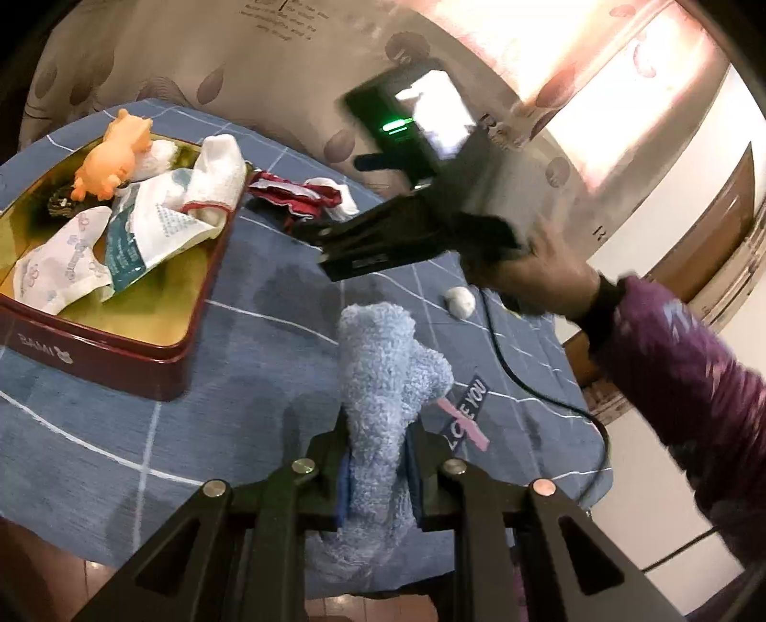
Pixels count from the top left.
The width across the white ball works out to 0.042 meters.
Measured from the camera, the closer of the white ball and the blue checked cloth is the blue checked cloth.
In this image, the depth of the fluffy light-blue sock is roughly 0.097 meters.
